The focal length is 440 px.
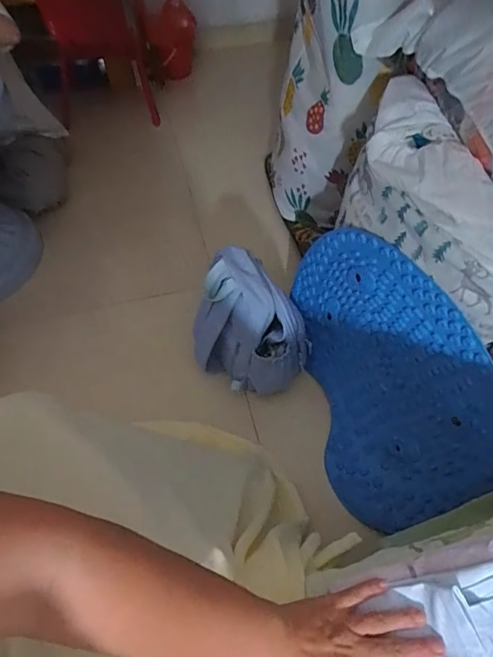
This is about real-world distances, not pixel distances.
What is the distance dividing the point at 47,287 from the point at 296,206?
0.835 m

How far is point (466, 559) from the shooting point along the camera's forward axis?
0.432m

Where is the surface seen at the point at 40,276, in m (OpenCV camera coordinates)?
(-0.662, -0.167, 1.430)

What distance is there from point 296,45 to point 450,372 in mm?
925

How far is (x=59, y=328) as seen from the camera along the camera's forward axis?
142.9 centimetres

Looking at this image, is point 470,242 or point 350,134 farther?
point 350,134

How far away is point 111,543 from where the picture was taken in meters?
0.299

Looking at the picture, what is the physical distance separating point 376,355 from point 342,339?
122mm

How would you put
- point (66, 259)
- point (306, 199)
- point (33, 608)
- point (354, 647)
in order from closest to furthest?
1. point (33, 608)
2. point (354, 647)
3. point (306, 199)
4. point (66, 259)

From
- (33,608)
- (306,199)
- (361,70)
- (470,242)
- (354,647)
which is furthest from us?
(306,199)

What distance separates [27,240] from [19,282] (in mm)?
148

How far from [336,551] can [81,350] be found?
1.081 m

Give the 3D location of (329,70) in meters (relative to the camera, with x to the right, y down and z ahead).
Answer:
(0.189, -0.590, 1.016)

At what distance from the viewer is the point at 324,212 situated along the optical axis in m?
1.344

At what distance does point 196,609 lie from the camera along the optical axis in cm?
31.7

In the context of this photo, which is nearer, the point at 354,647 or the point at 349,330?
the point at 354,647

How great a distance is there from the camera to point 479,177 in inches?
25.79

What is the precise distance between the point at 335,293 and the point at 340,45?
20.20 inches

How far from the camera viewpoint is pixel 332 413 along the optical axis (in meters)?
1.067

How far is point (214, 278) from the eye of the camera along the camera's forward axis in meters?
0.926

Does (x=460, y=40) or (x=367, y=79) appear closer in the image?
(x=460, y=40)

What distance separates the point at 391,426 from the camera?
0.937 m

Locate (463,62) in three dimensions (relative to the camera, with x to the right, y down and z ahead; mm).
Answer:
(339, -416, 695)
